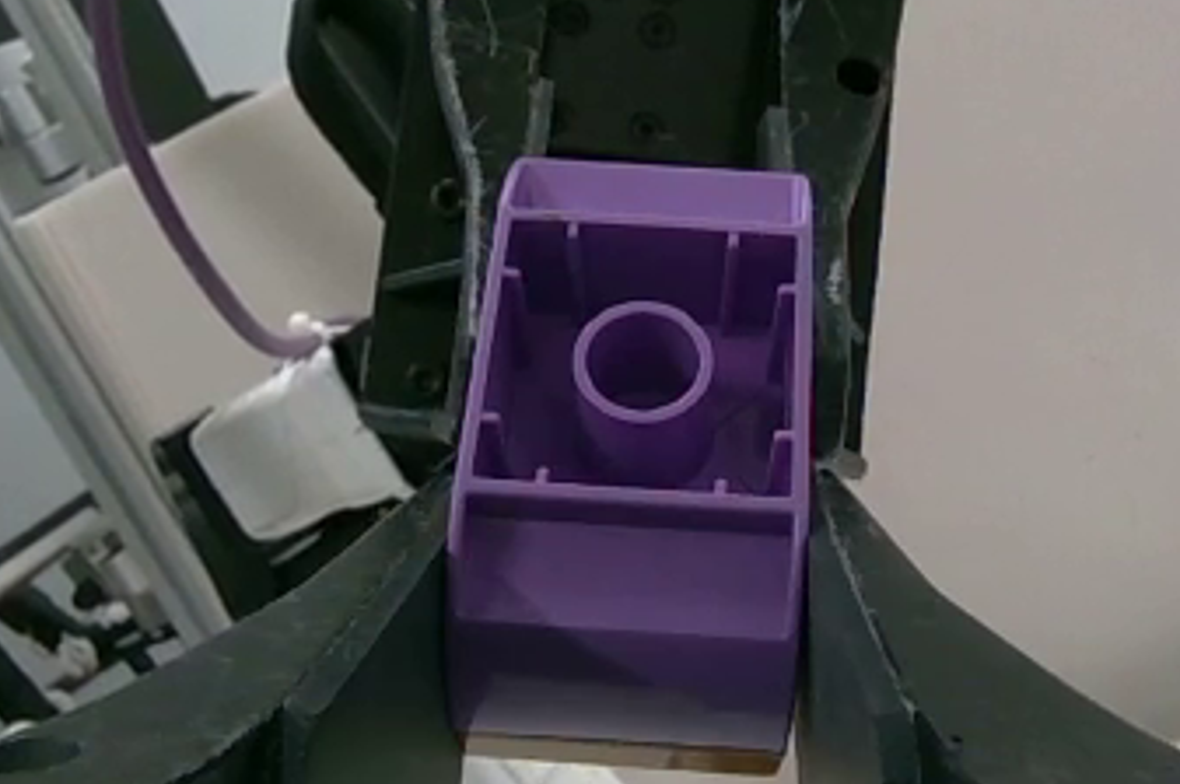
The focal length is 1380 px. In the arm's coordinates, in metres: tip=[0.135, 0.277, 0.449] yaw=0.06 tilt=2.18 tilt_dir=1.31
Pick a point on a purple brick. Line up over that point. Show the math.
Purple brick: at (635, 442)
Where the gripper would land: (631, 502)
Error right in the image ≈ 0.005 m
Error up in the image ≈ -0.012 m, ignoring height (the point only appears above the landing spot because of the viewpoint)
Image right, in the arm's axes = (cos(yaw), sin(yaw)) = (cos(0.06), sin(0.06)) = (0.998, 0.060)
Image up, in the arm's axes = (-sin(yaw), cos(yaw)) = (-0.060, 0.998)
Move = error right × image right + error up × image up = 0.005 × (0.998, 0.060) + (-0.012) × (-0.060, 0.998) = (0.006, -0.012) m
Goal = tip + move = (0.135, 0.277) + (0.006, -0.012) = (0.141, 0.265) m
Length of the move = √(0.006² + (-0.012)²) = 0.013 m
Lined up before moving (within 0.02 m)? 0.013 < 0.02, so yes
